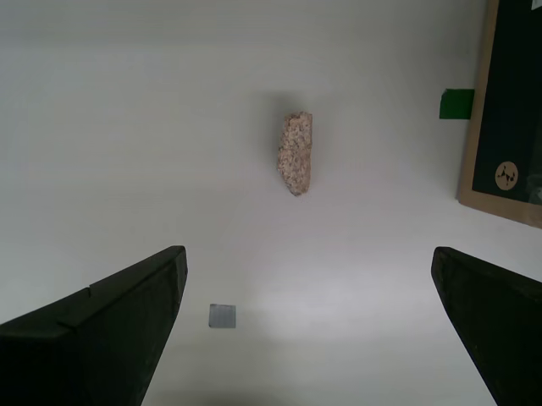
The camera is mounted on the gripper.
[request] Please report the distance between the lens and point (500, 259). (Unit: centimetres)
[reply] 31.7 cm
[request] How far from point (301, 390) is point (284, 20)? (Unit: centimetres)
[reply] 34.0 cm
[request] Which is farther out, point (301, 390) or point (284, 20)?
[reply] Point (301, 390)
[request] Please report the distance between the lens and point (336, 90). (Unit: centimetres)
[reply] 28.4 cm
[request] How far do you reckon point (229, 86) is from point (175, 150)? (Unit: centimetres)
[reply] 7.0 cm
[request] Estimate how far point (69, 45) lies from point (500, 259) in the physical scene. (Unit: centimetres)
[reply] 42.3 cm
